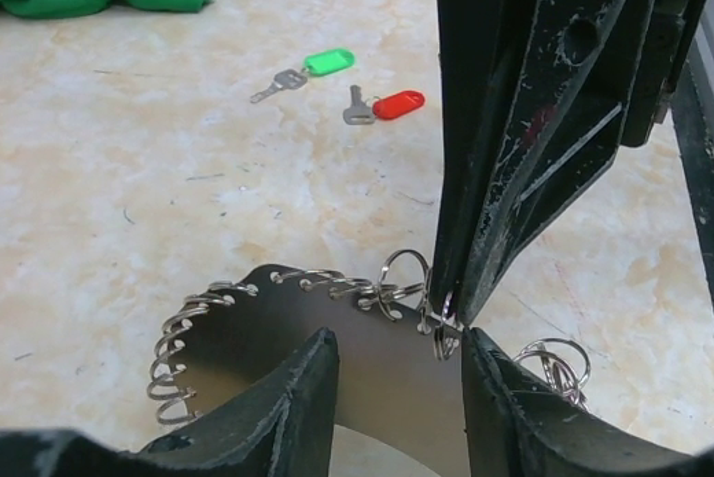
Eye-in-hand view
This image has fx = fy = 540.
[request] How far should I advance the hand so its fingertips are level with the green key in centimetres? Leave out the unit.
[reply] 35.1
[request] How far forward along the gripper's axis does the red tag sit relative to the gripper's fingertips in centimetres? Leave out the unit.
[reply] 29.2
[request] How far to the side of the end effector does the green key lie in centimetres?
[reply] left 5.6
